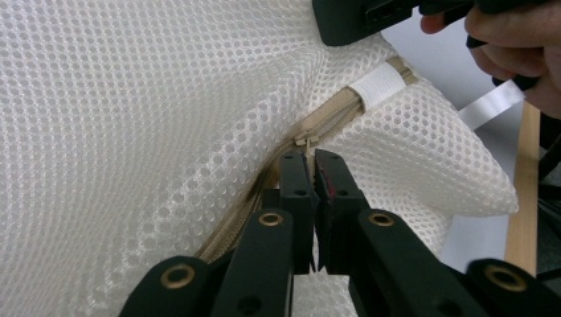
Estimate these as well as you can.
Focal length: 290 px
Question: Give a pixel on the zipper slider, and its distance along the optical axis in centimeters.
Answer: 304,140, 12.8 centimeters

